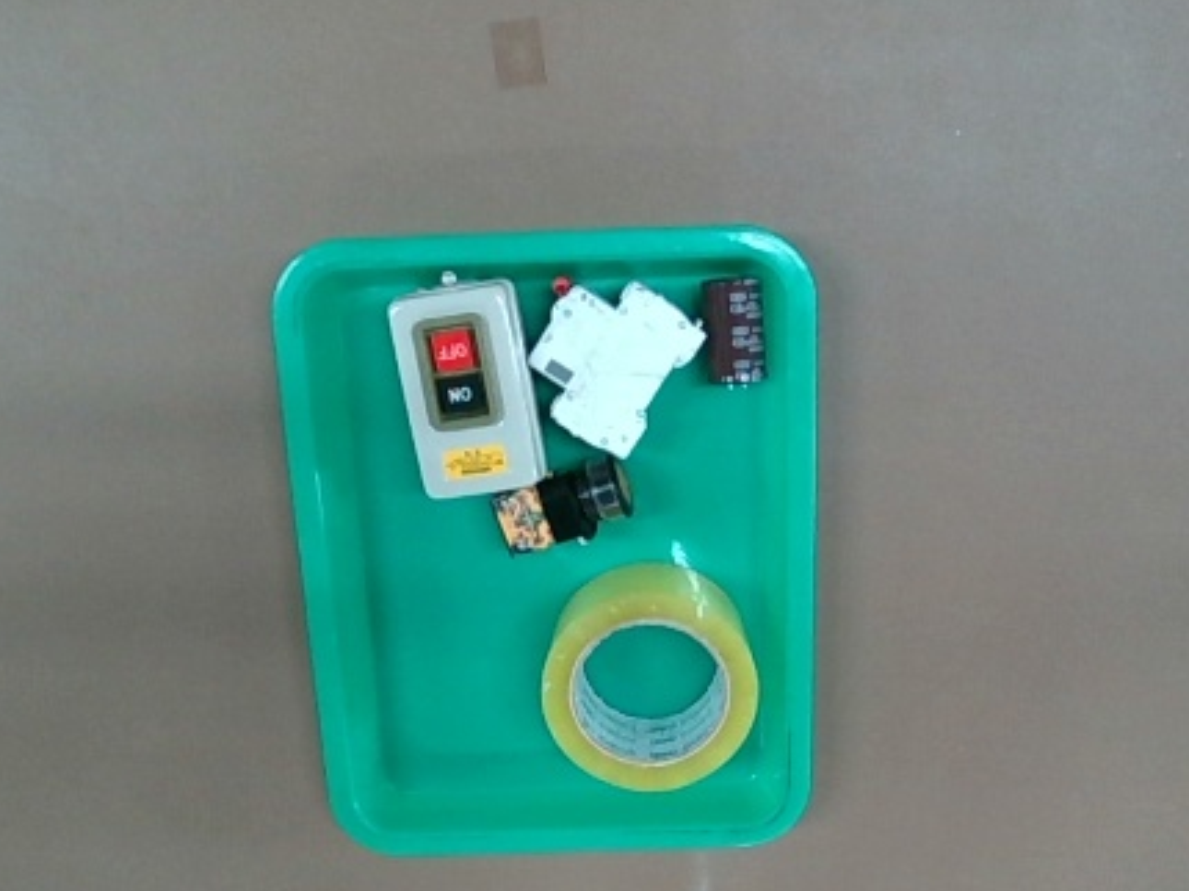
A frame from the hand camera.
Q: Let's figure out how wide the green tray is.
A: 0.264 meters
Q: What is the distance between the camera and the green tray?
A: 0.592 meters
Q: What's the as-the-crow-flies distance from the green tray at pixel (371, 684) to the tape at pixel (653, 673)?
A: 0.156 meters
